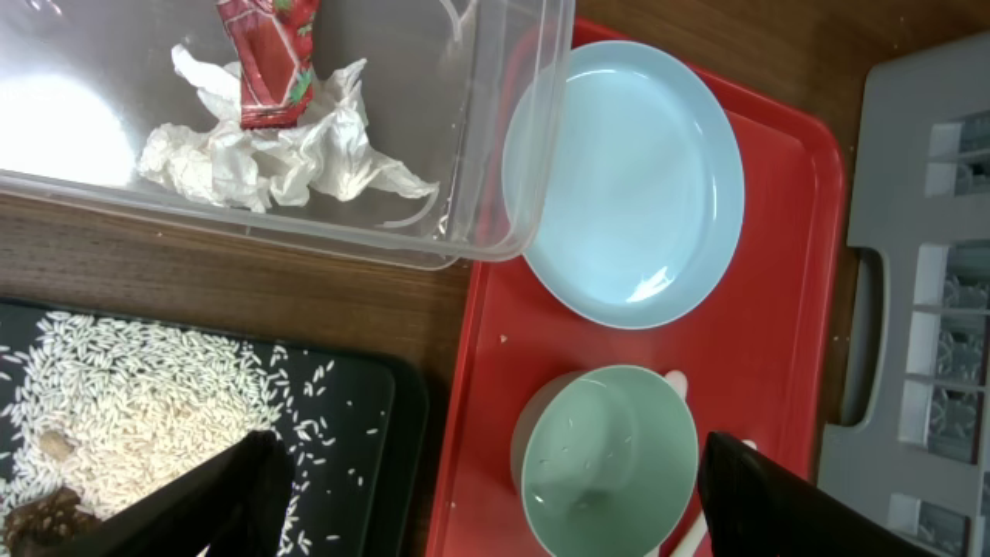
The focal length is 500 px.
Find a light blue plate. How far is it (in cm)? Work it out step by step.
Position in the image: (630, 249)
Opposite edges: (613, 325), (674, 60)
Apparent size = sqrt((674 - 613)^2 + (325 - 60)^2) = 272 px
True size ≈ 18.1 cm
Depth = focal length * true size / apparent size = 500 * 18.1 / 272 = 33.3 cm
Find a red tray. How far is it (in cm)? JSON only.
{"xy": [744, 345], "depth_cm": 38.3}
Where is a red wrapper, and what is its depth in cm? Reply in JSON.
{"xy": [269, 25], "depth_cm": 22.7}
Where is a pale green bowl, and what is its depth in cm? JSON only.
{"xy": [607, 464], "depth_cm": 33.5}
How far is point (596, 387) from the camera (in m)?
0.323
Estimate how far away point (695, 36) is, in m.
0.369
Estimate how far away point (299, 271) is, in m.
0.270
